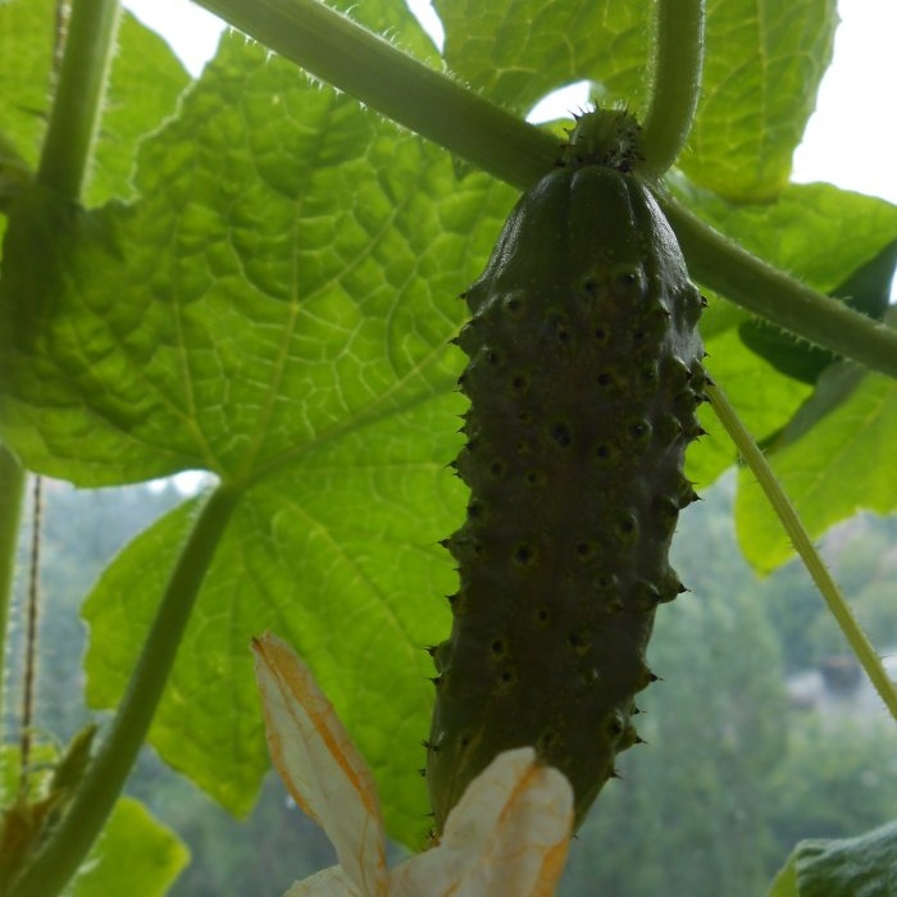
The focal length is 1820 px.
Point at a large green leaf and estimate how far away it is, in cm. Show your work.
Location: (269, 403)
Edges: (231, 37), (250, 800)
Apparent size = √((250 - 231)² + (800 - 37)²) = 763 px
Physical size ≈ 13.8 cm
Distance = focal length · physical size / apparent size = 1820 · 13.8 / 763 = 32.9 cm
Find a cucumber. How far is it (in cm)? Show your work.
Location: (568, 476)
Edges: (440, 829), (593, 122)
Apparent size = √((593 - 440)² + (829 - 122)²) = 723 px
Physical size ≈ 9.7 cm
Distance = focal length · physical size / apparent size = 1820 · 9.7 / 723 = 24.4 cm
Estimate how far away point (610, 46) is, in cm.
32.0
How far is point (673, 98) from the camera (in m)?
0.281
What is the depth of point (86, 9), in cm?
32.2
